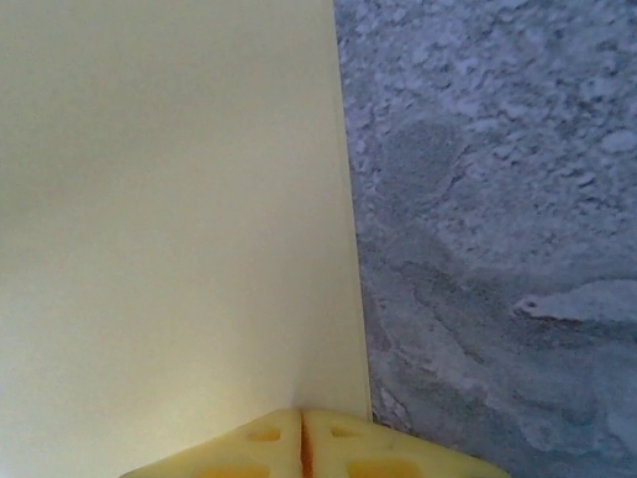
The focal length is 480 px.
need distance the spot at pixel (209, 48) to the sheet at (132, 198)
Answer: Going straight from the spot at pixel (209, 48) to the sheet at (132, 198) covers 3.2 cm.
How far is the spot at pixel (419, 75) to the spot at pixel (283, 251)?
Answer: A string stretched from the spot at pixel (419, 75) to the spot at pixel (283, 251) would measure 3.4 cm.
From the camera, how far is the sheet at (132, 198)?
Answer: As far as I can tell, the sheet at (132, 198) is 8.9 cm from the camera.
